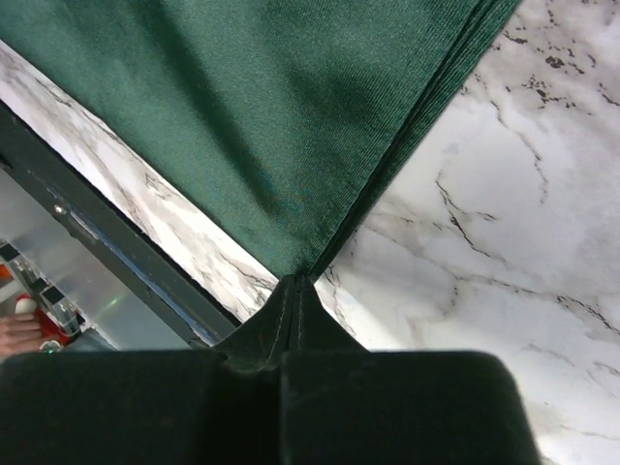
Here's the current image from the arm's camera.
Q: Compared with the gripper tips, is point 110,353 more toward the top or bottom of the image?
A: bottom
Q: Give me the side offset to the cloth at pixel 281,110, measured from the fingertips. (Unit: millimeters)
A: 4 mm left
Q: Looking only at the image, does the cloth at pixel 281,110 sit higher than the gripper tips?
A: yes
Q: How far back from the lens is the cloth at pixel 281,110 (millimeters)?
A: approximately 122 mm
